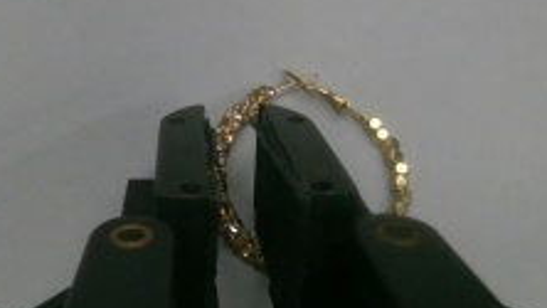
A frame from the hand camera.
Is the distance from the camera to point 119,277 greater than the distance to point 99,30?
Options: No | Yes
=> No
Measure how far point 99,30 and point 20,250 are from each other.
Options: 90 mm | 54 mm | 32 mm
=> 54 mm
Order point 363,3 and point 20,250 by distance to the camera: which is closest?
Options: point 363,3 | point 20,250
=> point 20,250
